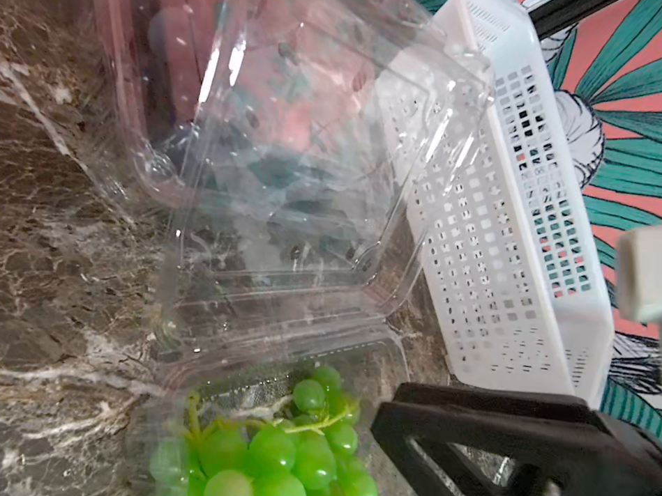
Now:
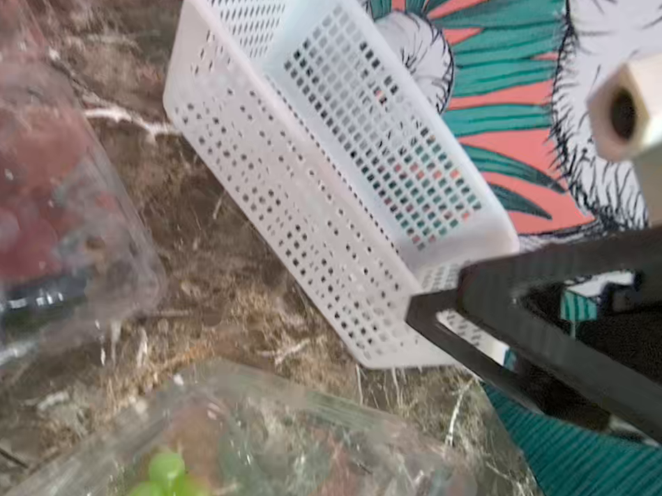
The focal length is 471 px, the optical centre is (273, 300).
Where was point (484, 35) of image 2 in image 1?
[641, 142]
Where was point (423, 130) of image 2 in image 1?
[561, 202]
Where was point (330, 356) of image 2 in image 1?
[432, 356]
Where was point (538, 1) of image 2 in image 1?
out of view
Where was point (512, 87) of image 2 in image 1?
[651, 197]
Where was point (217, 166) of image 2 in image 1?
[400, 157]
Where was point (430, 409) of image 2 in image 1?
hidden
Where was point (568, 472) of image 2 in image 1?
out of view
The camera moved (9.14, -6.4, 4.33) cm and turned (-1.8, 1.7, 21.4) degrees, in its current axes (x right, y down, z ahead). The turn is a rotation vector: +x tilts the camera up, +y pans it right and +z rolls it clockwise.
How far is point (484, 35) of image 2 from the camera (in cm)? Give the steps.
Same point in image 1: (641, 142)
Lens distortion: small, but non-square pixels can throw off triangulation
Depth: about 52.1 cm
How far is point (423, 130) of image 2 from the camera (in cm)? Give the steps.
Same point in image 1: (561, 202)
Lens distortion: small, but non-square pixels can throw off triangulation
Depth: about 49.3 cm
